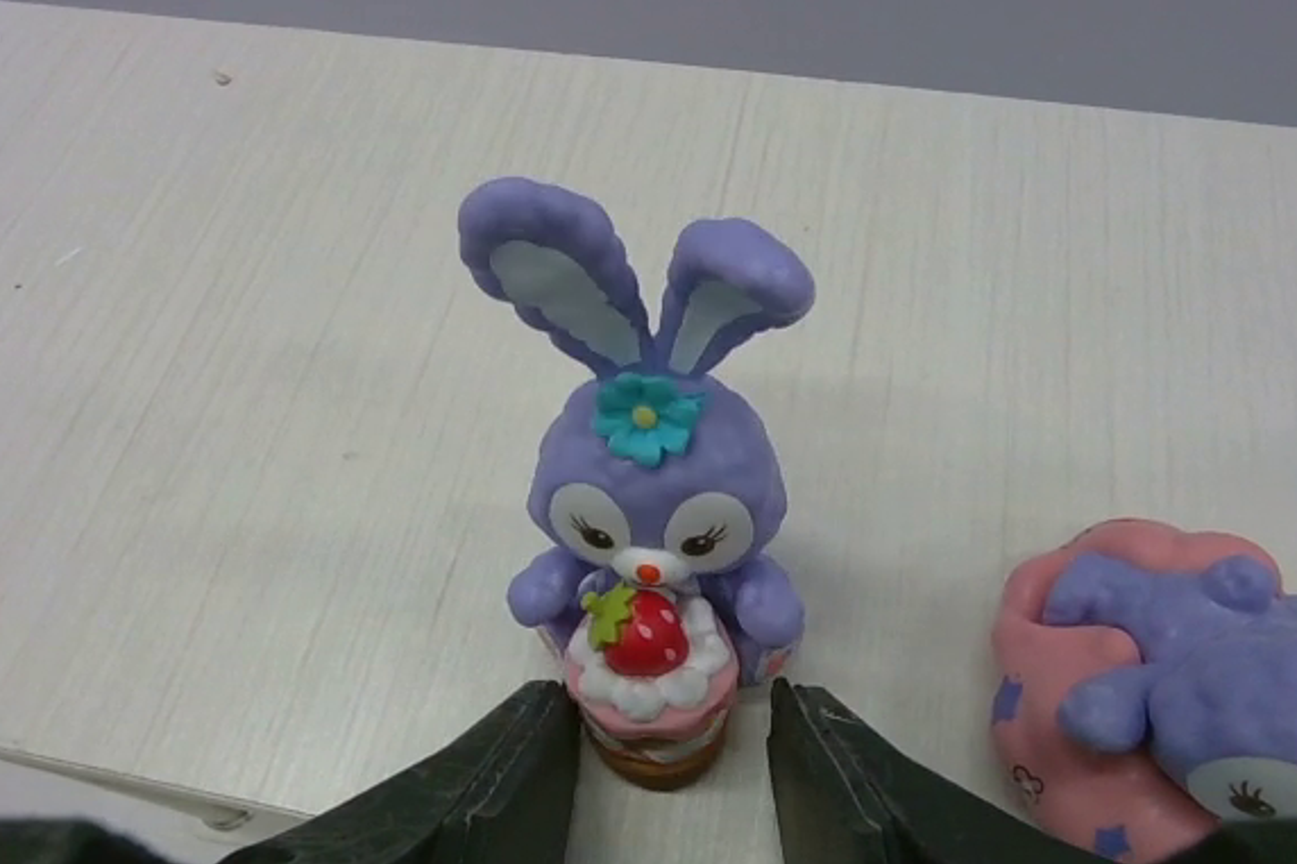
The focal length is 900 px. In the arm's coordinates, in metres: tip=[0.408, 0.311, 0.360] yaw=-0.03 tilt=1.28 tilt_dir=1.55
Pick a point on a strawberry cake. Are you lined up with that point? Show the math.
Strawberry cake: at (649, 645)
Going straight down, the gripper lands at: (655, 646)
Gap right in the image ≈ 0.000 m
Gap up in the image ≈ -0.008 m
Image right, in the arm's axes = (cos(yaw), sin(yaw)) = (cos(-0.03), sin(-0.03)) = (1.000, -0.030)
Image up, in the arm's axes = (-sin(yaw), cos(yaw)) = (0.030, 1.000)
Move = gap right · image right + gap up · image up = 0.000 · (1.000, -0.030) + (-0.008) · (0.030, 1.000) = (0.000, -0.008) m
New position = tip + move = (0.408, 0.311) + (0.000, -0.008) = (0.408, 0.303) m
Distance to move = √(0.000² + (-0.008)²) = 0.008 m
Lined up (within 0.02 m)? 0.008 < 0.02, so yes
